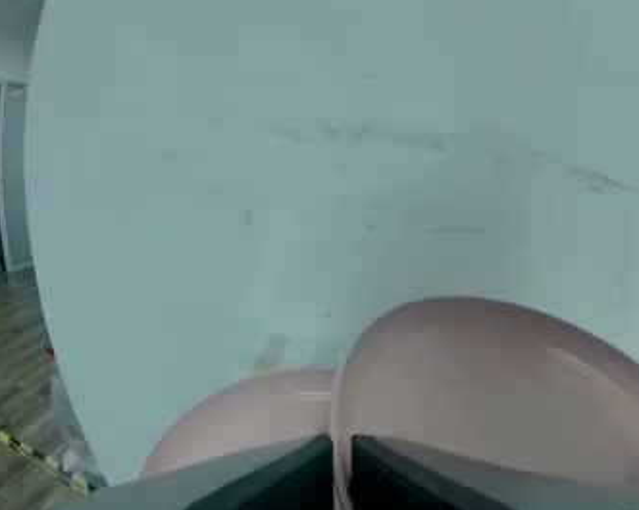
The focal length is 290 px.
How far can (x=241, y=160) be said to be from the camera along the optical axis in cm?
37.1

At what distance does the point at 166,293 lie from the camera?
1.416ft

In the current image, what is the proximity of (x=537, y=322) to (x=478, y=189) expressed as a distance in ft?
0.642

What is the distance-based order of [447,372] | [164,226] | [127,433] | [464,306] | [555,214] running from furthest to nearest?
[127,433]
[164,226]
[555,214]
[464,306]
[447,372]

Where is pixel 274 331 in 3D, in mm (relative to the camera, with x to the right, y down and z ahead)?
(-66, 110, 406)

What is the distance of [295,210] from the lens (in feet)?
1.214

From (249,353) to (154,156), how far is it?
32.3 centimetres

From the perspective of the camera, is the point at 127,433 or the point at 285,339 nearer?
the point at 285,339

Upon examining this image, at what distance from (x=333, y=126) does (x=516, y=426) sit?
347 mm

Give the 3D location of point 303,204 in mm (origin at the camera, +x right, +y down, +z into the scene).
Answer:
(-21, -63, 367)

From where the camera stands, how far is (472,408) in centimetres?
13.9

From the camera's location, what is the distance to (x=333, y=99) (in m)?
0.336

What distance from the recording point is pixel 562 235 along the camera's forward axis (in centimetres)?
30.5

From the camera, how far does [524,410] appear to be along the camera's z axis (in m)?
0.140

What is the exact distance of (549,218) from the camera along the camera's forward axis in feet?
1.005

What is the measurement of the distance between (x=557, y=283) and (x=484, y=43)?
1.042 feet

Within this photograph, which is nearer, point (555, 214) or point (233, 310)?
point (555, 214)

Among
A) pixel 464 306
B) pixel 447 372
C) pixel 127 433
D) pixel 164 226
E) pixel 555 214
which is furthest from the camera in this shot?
pixel 127 433

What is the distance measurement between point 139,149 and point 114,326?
316 millimetres

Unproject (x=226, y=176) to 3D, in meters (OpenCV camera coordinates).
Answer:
(-0.123, -0.106, 0.379)

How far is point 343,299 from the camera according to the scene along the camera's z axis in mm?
378

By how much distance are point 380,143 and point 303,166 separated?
0.317 ft

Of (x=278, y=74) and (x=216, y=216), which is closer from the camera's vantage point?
(x=278, y=74)
